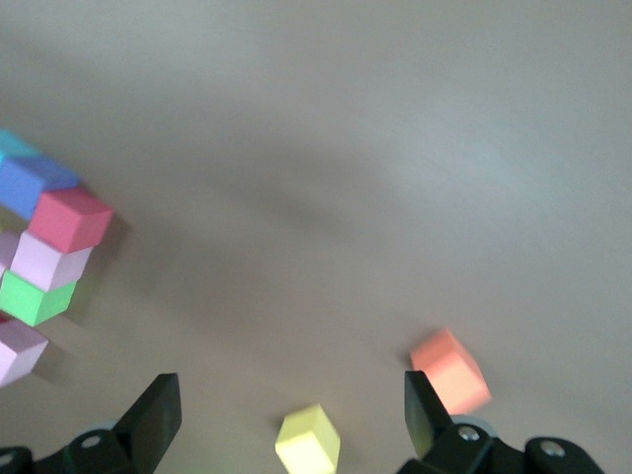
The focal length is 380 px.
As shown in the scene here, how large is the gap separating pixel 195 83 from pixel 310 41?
0.496 feet

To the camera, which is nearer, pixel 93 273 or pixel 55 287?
pixel 55 287

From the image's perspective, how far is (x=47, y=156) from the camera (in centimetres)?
52.7

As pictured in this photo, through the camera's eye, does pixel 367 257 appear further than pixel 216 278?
No

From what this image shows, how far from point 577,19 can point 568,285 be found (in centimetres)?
29.0

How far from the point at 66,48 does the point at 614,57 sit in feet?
2.103

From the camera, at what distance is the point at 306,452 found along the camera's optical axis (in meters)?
0.494

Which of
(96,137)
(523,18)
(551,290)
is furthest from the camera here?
(96,137)

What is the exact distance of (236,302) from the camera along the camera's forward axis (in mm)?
526

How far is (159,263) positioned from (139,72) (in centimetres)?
25.0

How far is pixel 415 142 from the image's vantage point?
17.45 inches

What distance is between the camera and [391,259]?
477 millimetres

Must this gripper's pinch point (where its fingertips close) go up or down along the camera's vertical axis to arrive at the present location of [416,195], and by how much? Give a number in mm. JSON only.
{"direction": "up", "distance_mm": 112}

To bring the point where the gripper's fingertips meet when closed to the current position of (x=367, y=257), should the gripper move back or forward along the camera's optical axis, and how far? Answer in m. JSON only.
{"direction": "forward", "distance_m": 0.318}

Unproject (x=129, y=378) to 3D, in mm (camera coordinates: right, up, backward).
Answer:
(-291, -217, -586)

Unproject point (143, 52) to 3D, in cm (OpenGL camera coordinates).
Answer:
(-21.8, 23.2, -47.2)

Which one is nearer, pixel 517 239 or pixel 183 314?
pixel 517 239

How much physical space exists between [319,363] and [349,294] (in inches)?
4.36

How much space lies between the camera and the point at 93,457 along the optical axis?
3.75 inches

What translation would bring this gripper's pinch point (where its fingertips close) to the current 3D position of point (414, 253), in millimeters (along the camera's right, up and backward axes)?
(129, 42, -307)

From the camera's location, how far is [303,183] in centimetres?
47.5

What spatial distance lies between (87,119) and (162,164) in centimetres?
12.0

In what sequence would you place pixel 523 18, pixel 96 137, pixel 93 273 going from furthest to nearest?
pixel 93 273 → pixel 96 137 → pixel 523 18

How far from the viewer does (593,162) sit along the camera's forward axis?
41.7cm

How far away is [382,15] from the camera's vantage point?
0.420 meters

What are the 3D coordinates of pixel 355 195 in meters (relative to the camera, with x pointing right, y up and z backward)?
(0.045, 0.053, -0.468)

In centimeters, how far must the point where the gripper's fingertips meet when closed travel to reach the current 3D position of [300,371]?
39.1
